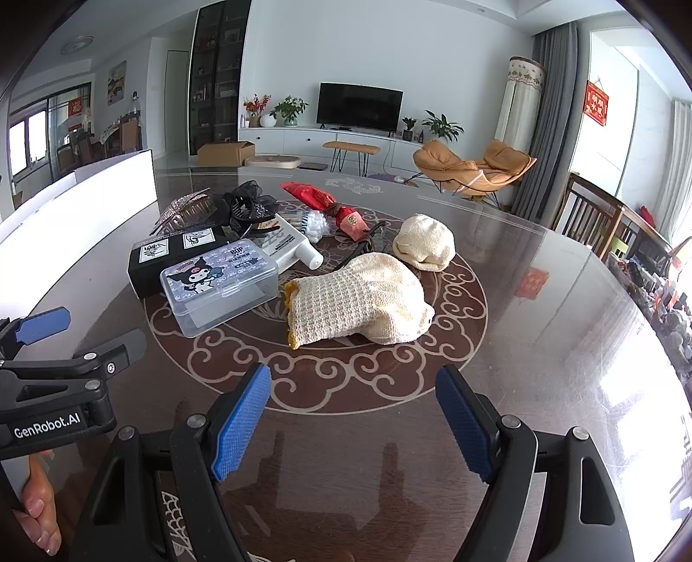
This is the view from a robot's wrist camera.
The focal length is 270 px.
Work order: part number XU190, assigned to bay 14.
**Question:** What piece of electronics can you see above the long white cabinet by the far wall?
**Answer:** A black flat-screen TV is above the white cabinet.

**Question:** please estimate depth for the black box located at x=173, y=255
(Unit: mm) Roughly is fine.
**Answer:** 197 mm.

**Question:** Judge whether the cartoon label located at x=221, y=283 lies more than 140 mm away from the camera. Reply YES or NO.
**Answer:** YES.

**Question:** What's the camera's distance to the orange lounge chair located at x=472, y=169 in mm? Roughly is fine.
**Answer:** 1461 mm.

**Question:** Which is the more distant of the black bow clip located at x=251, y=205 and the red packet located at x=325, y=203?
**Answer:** The red packet.

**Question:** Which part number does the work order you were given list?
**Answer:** XU190

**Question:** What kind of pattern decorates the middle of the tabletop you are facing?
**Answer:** Pale swirling scrollwork

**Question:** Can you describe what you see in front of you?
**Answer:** A gripper is held over a shiny dark table with a cluster of small items on it, including cream knitted gloves, a plastic case and a black box, in a bright living room with a TV and tan lounge chairs.

